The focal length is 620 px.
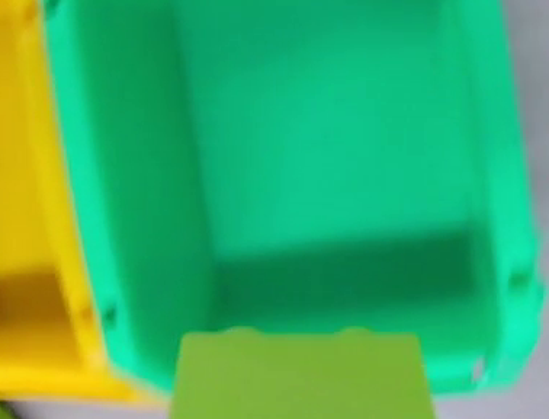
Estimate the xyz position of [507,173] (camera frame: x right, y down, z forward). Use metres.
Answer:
(0.054, -0.008, 0.135)

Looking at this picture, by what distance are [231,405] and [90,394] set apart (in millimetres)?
179

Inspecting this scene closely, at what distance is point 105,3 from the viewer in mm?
171

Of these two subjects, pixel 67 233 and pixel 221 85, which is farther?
pixel 221 85

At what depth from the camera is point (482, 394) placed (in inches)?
8.97

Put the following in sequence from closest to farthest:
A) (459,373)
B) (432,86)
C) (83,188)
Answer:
(83,188) → (459,373) → (432,86)

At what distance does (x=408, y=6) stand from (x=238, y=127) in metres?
0.08

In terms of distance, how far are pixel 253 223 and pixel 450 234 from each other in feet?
0.24

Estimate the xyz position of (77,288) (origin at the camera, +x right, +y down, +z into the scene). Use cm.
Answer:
(-5.7, 2.3, 17.1)

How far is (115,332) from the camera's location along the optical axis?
0.17m

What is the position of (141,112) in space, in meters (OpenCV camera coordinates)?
(-0.042, -0.030, 0.189)

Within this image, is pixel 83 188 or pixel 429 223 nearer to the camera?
pixel 83 188

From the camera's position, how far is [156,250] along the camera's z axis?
0.19 metres

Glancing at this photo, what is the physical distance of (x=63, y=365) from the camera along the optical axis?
8.82 inches

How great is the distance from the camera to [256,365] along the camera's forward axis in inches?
2.91

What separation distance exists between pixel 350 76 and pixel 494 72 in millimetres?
87

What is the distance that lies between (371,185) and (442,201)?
0.086ft

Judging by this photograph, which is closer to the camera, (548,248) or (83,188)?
(83,188)

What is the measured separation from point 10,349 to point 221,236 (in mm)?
107

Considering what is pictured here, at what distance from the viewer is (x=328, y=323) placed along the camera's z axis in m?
0.22

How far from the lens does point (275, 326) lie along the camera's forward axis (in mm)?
231

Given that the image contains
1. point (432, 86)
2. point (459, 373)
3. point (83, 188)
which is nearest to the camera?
point (83, 188)

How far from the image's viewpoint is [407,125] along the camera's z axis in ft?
0.69
